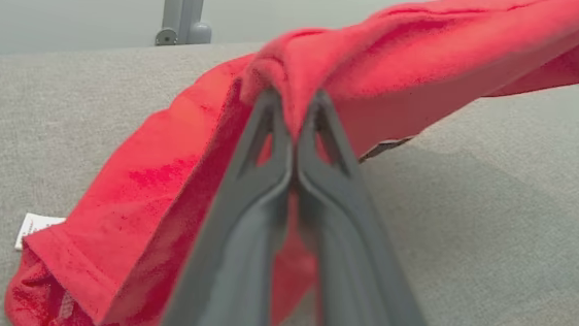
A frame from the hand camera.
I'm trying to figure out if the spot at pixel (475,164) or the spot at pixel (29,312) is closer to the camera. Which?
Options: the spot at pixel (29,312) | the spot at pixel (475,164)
the spot at pixel (29,312)

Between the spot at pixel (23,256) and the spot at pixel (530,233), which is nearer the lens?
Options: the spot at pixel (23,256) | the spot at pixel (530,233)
the spot at pixel (23,256)

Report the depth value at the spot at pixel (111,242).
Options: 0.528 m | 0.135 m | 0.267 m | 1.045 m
0.267 m

